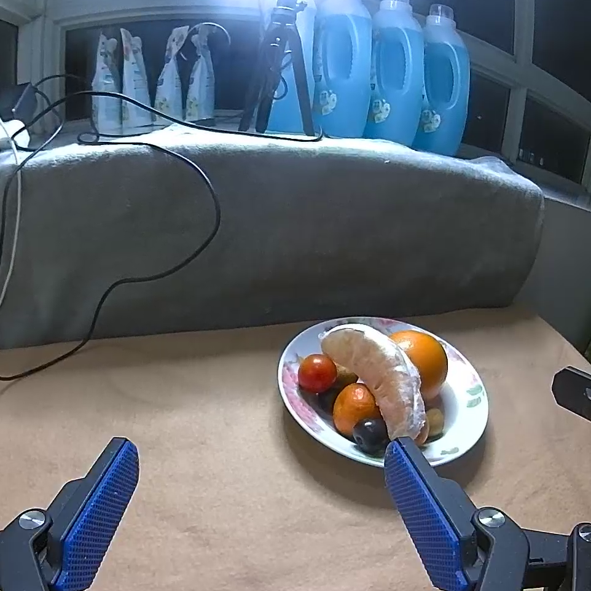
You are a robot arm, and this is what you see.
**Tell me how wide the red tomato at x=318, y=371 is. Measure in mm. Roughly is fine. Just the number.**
29

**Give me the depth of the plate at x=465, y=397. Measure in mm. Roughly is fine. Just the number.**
286

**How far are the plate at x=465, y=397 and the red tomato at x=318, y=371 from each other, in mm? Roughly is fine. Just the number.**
133

